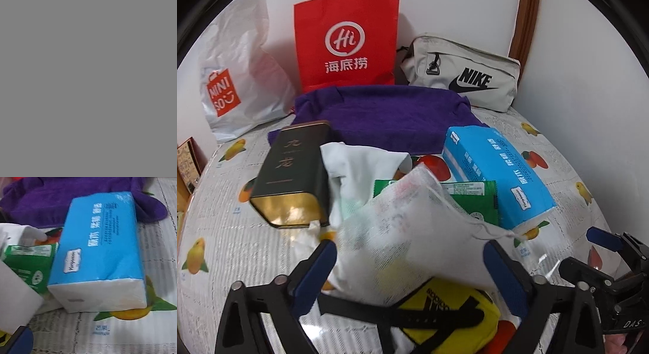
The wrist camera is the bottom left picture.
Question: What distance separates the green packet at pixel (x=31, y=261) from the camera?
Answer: Around 0.20m

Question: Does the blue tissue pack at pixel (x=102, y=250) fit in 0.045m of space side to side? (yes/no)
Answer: No

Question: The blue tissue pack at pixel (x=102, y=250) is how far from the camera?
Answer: Around 0.17m

